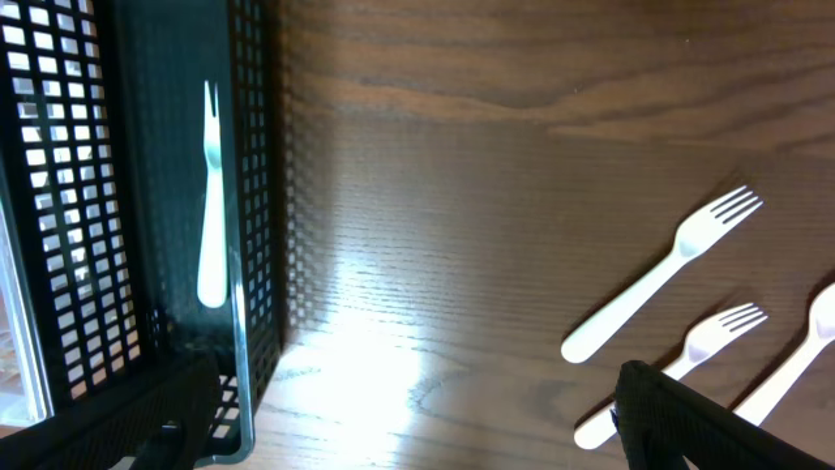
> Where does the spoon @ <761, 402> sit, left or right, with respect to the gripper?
The answer is right.
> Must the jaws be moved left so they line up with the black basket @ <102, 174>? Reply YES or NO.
YES
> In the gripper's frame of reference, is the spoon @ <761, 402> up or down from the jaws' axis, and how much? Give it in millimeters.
Go 169 mm down.
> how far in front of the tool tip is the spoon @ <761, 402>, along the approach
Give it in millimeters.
That'd be 158 mm.
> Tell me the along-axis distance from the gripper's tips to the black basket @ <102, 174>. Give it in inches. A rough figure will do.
Approx. 7 in.
